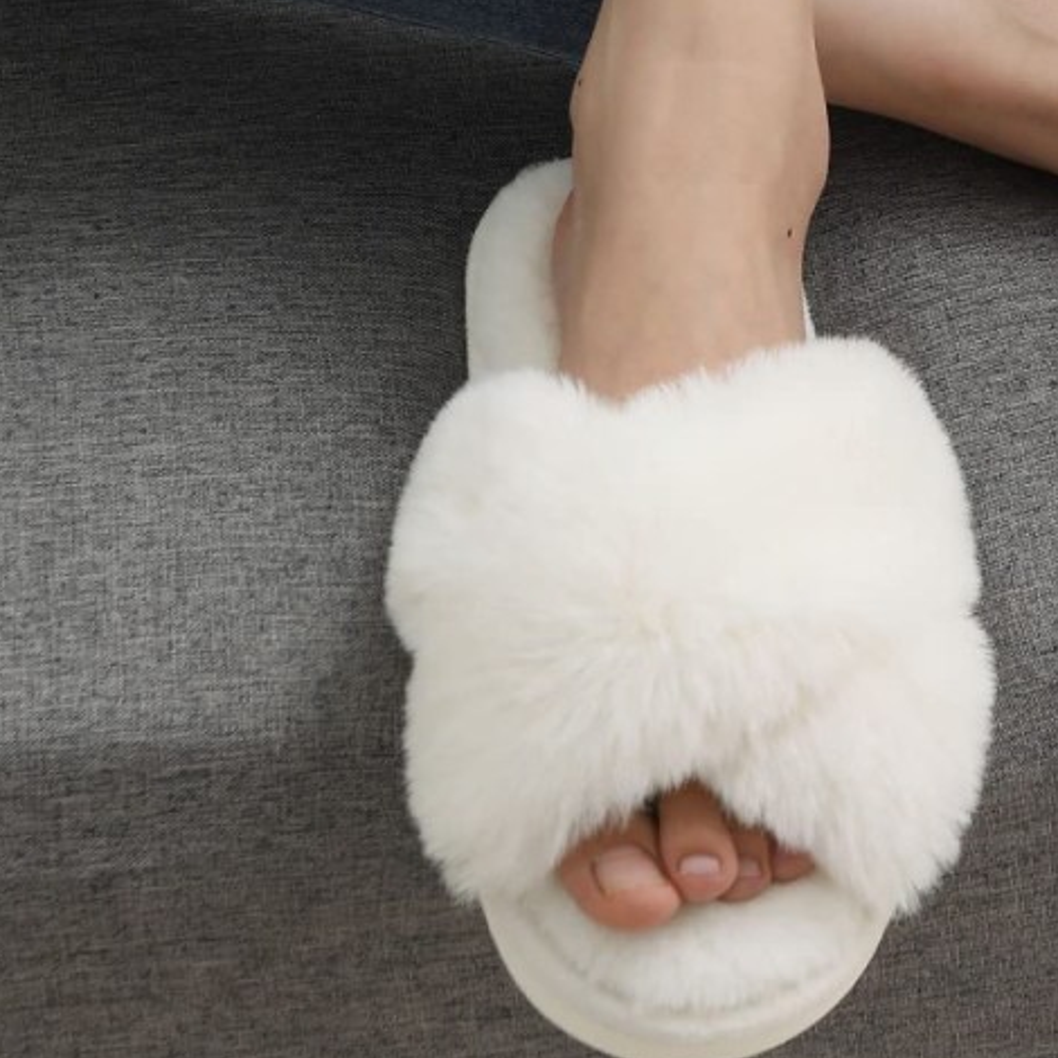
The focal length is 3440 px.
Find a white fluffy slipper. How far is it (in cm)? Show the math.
Location: (683, 651)
Endpoints: (566, 160), (766, 1045)
Apparent span = √((766 − 566)² + (1045 − 160)²) = 907 px
Actual span ≈ 22.8 cm
Distance from the camera = focal length × actual span ÷ apparent span = 3440 × 22.8 ÷ 907 = 86.5 cm
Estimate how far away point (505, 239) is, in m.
0.98
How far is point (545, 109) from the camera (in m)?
1.06
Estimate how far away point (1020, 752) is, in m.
0.92
